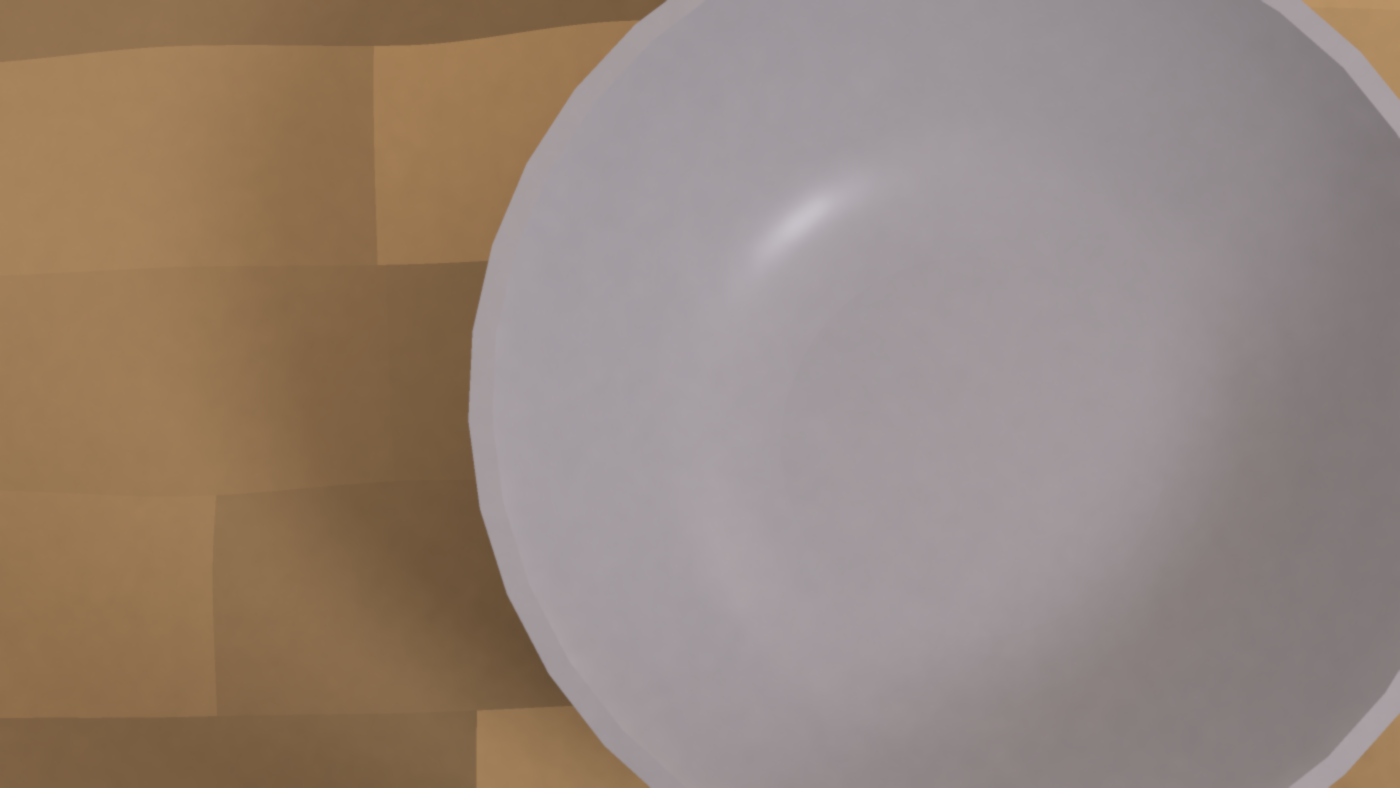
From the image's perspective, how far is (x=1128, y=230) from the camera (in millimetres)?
789

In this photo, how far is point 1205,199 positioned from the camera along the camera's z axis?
78.3cm

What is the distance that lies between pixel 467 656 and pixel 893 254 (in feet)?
0.25

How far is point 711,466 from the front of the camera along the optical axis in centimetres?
78.5

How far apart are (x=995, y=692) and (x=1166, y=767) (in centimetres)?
2.8

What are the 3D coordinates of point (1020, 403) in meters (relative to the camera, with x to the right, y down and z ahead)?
(0.042, 0.001, 0.786)

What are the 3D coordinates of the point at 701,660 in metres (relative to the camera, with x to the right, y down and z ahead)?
(0.000, 0.034, 0.771)

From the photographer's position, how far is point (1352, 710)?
746 mm

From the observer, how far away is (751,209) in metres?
0.79

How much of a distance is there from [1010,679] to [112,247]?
0.436 ft

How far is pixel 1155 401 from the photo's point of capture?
786 millimetres

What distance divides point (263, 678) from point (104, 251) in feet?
0.20

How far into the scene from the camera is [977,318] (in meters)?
0.79

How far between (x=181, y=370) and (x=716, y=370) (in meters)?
0.07

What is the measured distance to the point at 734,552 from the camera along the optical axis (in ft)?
2.57

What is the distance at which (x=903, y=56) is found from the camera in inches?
30.71

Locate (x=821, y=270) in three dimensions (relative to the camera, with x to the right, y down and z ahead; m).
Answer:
(0.016, -0.016, 0.789)

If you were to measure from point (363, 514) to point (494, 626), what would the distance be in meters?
0.02
